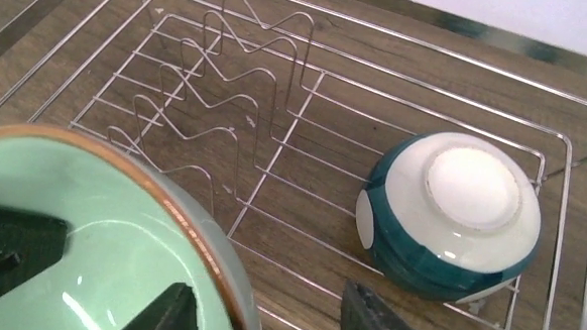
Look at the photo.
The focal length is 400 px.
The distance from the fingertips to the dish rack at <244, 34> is 36.8 cm.
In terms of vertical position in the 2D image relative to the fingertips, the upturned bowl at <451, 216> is further up.
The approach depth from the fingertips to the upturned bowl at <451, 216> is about 11.9 cm.
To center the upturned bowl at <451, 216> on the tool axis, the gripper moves 10.4 cm right and 4.9 cm down.
